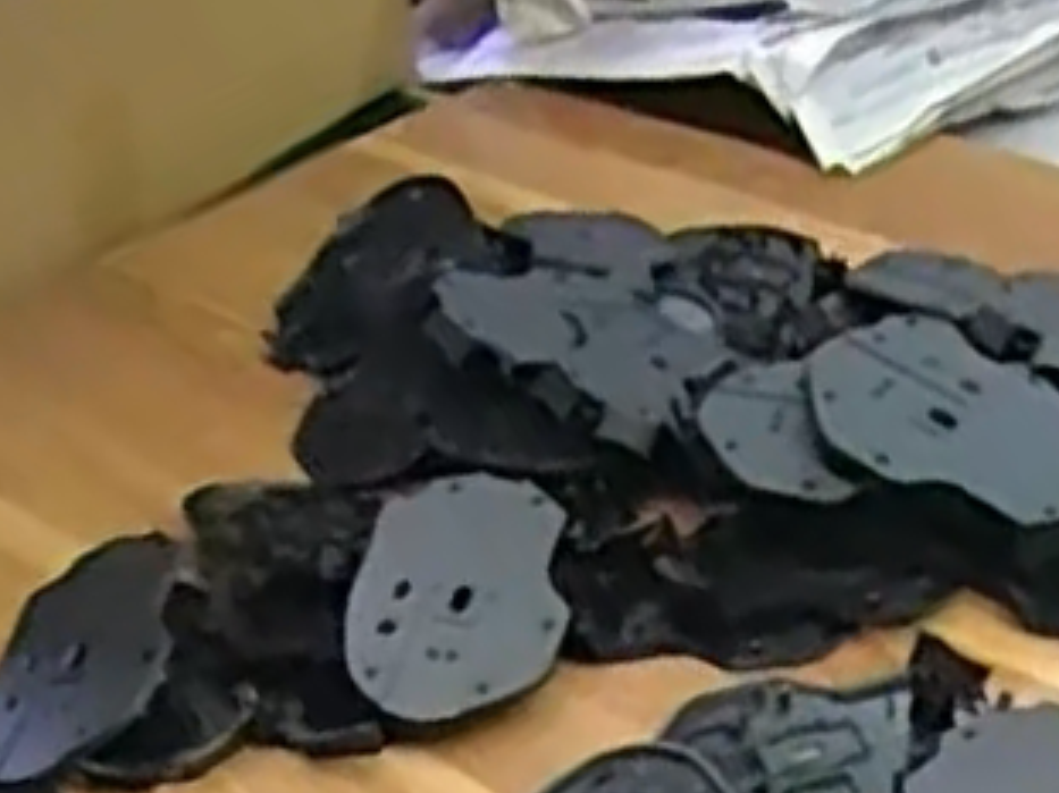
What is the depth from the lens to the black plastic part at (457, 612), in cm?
71.1
